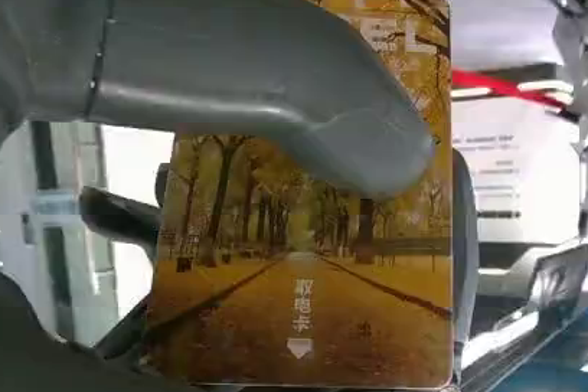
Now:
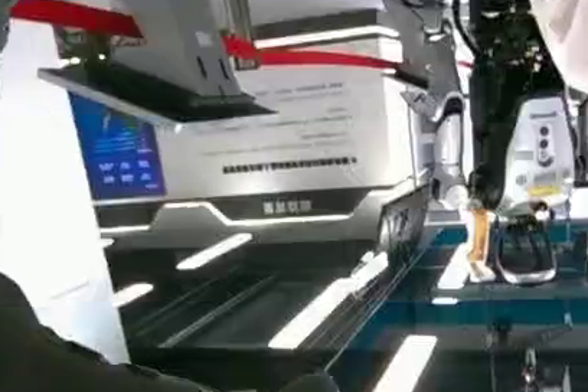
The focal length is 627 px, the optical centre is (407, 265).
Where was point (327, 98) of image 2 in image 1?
[496, 151]
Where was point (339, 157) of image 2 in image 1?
[503, 211]
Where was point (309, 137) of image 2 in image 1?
[472, 186]
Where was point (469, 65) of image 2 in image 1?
out of view
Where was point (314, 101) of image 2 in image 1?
[483, 153]
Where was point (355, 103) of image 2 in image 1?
[524, 157]
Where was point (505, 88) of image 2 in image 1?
out of view
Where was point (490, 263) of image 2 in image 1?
out of view
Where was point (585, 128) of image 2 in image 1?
out of view
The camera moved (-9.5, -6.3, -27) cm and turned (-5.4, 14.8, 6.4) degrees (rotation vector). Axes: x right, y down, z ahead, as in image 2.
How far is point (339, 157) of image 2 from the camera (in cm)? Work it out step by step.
Match in image 1: (503, 211)
Lens distortion: small
Without the rotation = (503, 211) rotated by (5.4, -14.8, -6.4) degrees = (330, 150)
Parallax in x = 330 - 339 = -9 px, too small to triangulate
Estimated depth: about 756.9 cm
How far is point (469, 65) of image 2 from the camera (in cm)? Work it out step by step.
Match in image 1: out of view, so can't triangulate
Estimated depth: about 209.6 cm
